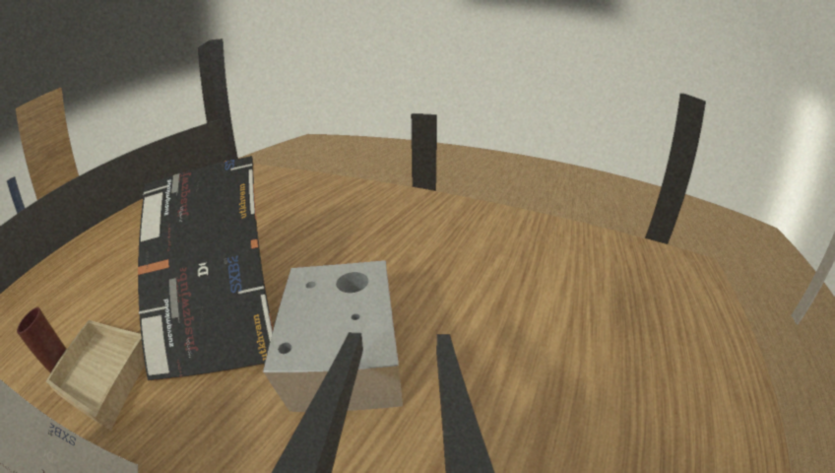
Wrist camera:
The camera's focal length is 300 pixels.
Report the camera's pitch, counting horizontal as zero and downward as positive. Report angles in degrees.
about 31°
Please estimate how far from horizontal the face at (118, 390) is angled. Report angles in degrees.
about 90°
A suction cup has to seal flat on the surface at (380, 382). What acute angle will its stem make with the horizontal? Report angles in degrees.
about 0°
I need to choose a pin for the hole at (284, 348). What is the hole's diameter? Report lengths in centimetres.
about 0.9 centimetres
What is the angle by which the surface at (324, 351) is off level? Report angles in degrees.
about 0°
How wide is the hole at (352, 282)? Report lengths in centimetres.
about 2.4 centimetres
